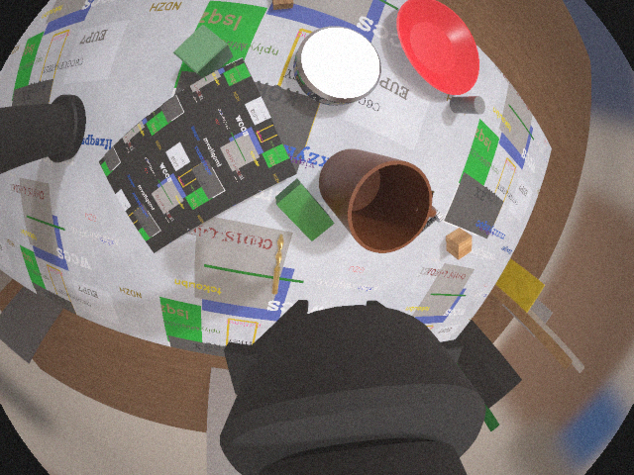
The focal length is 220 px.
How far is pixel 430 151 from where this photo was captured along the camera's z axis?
25.5 centimetres

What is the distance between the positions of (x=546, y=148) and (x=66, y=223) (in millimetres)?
957

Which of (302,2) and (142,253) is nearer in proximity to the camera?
(302,2)

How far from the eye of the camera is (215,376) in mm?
1488

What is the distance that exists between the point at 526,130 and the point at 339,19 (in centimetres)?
41.2

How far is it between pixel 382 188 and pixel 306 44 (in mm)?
179

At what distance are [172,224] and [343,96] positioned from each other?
0.22 metres

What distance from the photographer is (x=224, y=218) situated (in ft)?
0.79

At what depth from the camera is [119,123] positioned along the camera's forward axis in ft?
0.52

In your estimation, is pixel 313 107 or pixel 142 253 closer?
pixel 313 107

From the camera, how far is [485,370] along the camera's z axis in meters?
0.98

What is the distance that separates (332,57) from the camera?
15.7cm

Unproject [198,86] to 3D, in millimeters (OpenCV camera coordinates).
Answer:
(-111, -141, 154)

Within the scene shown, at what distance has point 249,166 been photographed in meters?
0.20

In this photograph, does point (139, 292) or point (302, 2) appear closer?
point (302, 2)

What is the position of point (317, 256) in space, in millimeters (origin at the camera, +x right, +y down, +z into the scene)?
(1, 25, 291)

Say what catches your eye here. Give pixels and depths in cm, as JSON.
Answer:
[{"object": "cylinder", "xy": [468, 105], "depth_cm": 19.8}, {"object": "block", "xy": [303, 210], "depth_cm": 22.7}, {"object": "book", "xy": [197, 156], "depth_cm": 18.5}, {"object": "cube", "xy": [203, 51], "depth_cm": 12.9}, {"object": "mug", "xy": [379, 200], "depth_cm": 25.3}, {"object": "can", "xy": [337, 65], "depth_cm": 16.2}]

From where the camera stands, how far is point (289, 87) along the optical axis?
193 millimetres
